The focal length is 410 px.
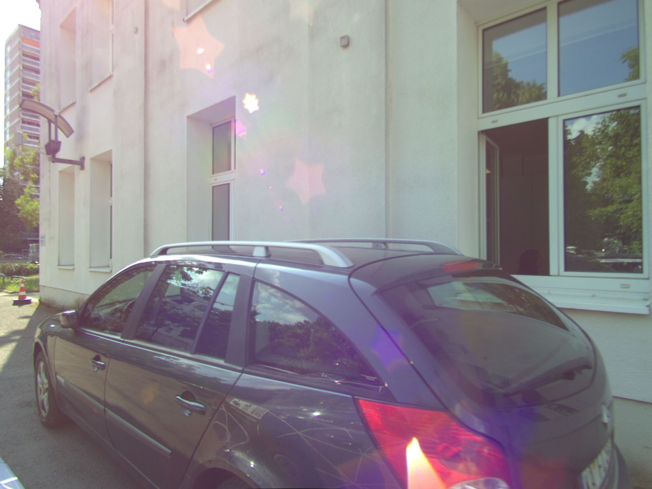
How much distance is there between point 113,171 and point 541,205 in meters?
7.34

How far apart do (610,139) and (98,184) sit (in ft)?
31.2

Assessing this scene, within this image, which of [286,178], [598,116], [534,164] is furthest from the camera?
[286,178]

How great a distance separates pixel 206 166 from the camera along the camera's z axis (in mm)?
5571

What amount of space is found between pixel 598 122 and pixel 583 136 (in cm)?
11

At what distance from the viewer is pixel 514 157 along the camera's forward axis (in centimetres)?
305

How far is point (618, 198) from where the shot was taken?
114 inches

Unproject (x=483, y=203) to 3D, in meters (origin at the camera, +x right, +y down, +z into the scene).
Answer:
(1.16, -0.29, 3.10)

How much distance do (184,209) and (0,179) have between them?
59550 mm

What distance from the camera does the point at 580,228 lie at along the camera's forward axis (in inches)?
111

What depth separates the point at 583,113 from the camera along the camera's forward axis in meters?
2.80

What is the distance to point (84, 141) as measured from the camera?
720cm

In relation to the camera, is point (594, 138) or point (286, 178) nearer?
point (594, 138)

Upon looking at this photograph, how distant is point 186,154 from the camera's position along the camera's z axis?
5744 mm

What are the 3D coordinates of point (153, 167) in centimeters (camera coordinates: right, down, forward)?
(-287, -124, 656)

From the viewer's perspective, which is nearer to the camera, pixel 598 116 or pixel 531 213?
pixel 598 116

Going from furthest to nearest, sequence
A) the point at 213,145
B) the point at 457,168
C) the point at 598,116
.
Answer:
the point at 213,145
the point at 457,168
the point at 598,116

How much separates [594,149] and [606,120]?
187 mm

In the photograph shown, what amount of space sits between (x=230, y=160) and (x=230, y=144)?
0.21 m

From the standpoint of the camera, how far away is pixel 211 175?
5.51 m

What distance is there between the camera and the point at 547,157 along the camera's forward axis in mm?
2917

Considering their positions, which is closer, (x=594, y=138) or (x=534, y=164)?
(x=594, y=138)

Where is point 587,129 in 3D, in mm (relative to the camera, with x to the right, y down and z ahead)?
(1701, -731, 2791)
